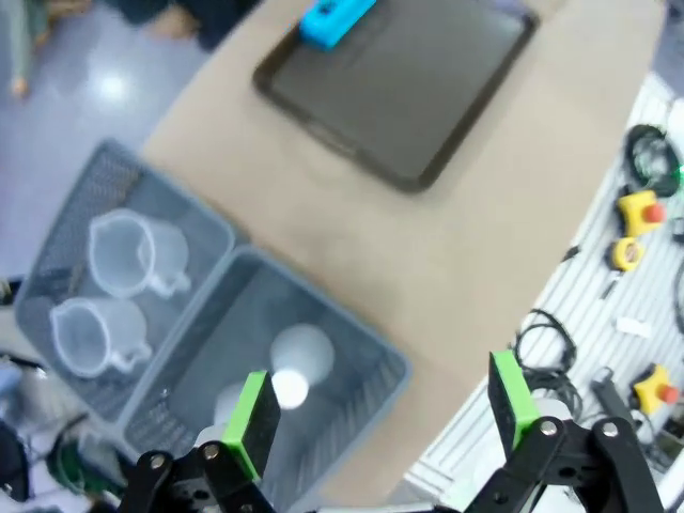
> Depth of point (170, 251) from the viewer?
About 0.437 metres
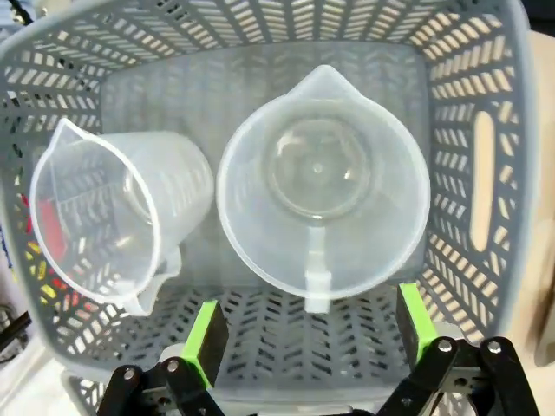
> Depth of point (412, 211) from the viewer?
About 0.142 metres
